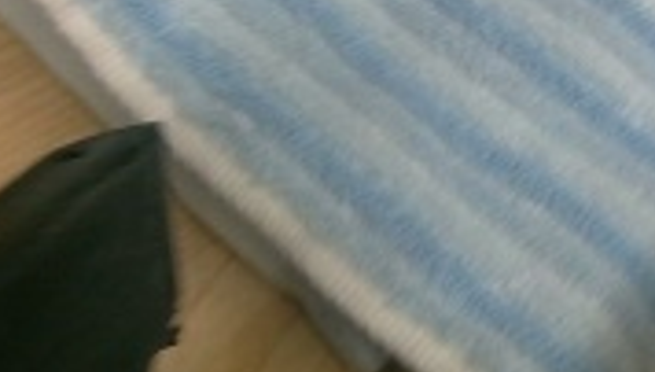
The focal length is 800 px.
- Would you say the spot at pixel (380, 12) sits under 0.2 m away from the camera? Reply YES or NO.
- YES.
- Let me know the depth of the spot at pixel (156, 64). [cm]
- 12.9 cm.
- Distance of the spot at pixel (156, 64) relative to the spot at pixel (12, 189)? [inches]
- 2.1 in.
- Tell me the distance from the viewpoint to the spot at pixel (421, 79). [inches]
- 5.1 in.
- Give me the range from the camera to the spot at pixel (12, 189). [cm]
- 7.9 cm.
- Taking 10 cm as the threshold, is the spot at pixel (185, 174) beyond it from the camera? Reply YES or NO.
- YES.
